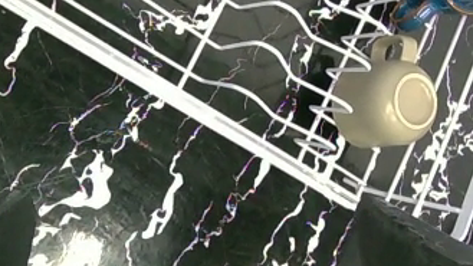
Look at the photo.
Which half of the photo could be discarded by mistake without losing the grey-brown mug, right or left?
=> left
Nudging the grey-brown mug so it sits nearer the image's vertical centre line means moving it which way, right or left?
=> left
